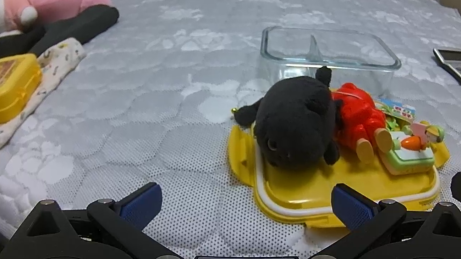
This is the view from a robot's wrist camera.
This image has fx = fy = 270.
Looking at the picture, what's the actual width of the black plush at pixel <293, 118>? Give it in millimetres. 69 millimetres.
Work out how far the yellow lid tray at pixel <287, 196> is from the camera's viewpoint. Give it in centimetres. 21.0 centimetres.
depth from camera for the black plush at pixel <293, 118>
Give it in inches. 7.7 inches.
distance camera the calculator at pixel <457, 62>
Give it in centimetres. 41.8 centimetres.
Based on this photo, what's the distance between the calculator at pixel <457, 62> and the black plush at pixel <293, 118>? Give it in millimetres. 482 millimetres.
